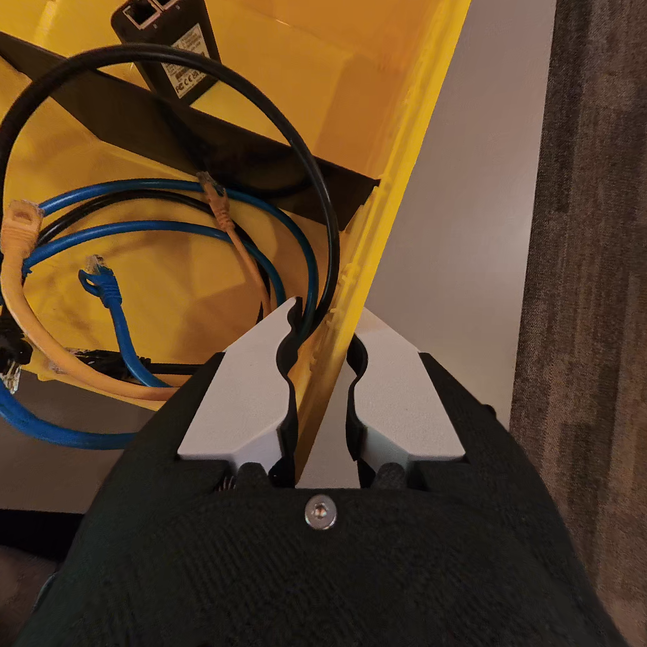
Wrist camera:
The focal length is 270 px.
the spot at pixel (611, 176) to the divider @ (217, 147) dist (centimetres) = 139.0
sensor-to-divider @ (217, 147) distance (centimetres) = 14.8
the spot at pixel (628, 245) or the spot at pixel (80, 302) in front = spot at pixel (80, 302)
distance from camera to the spot at pixel (611, 176) (centimetres) = 94.5
the spot at pixel (628, 245) ↔ the spot at pixel (536, 30) distance (centimetres) = 115.0
